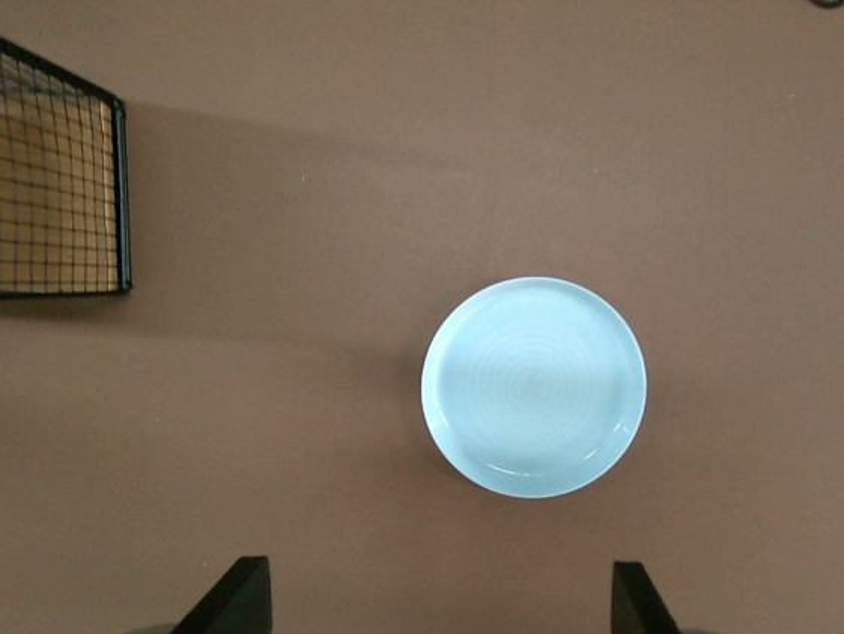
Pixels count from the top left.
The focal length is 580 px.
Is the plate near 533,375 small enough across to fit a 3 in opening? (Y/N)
N
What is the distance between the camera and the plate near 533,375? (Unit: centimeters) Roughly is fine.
49 cm, roughly.
